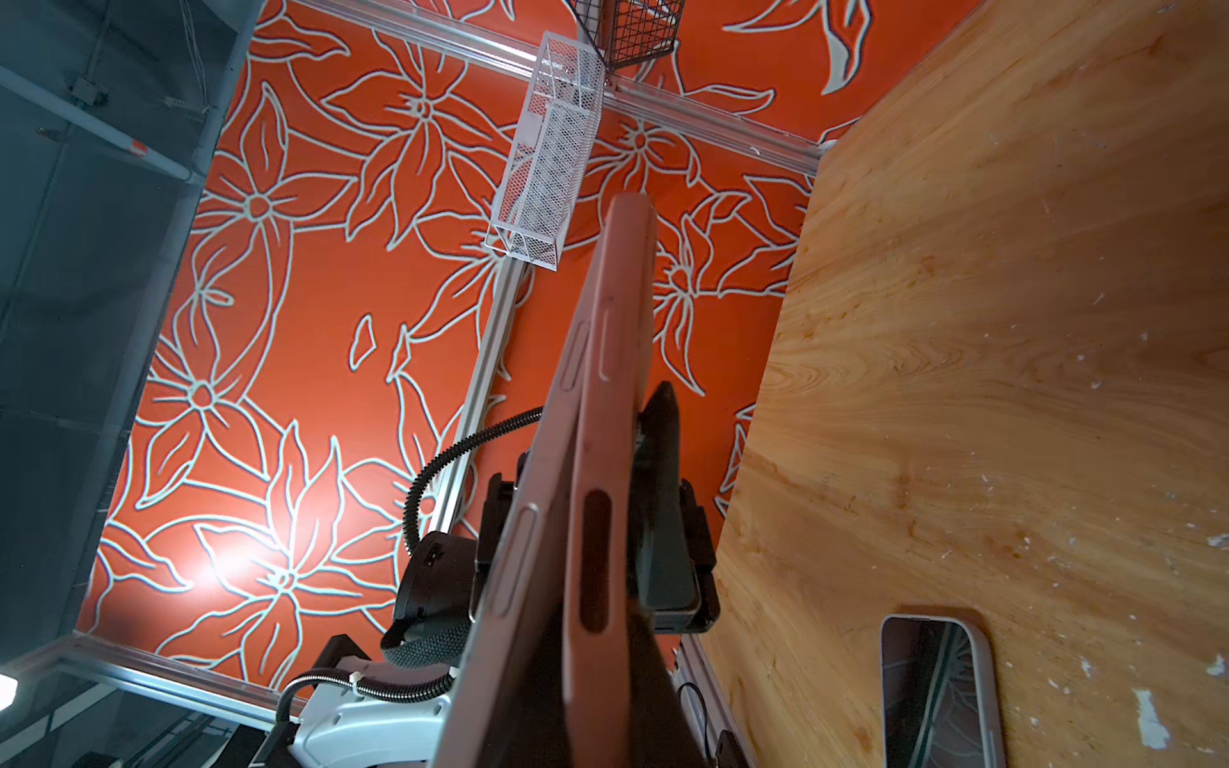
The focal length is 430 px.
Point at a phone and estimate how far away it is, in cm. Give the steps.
Position in the image: (941, 699)
Edge pixels: (883, 693), (995, 689)
Apparent size = sqrt((995 - 883)^2 + (693 - 689)^2) = 112 px
Real size ≈ 7.0 cm
Depth = focal length * real size / apparent size = 430 * 7.0 / 112 = 26.9 cm
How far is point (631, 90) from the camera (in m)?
0.696
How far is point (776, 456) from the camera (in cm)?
55.2
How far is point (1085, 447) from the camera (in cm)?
22.4
